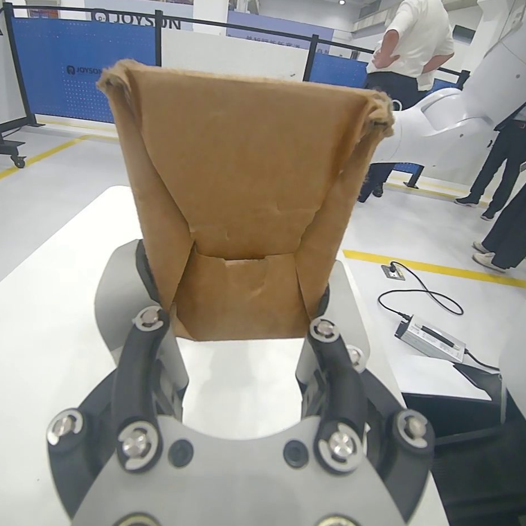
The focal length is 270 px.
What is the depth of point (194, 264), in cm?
9.6
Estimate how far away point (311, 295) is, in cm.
10.2
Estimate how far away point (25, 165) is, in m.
2.11
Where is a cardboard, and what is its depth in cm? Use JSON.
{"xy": [247, 175], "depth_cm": 8.0}
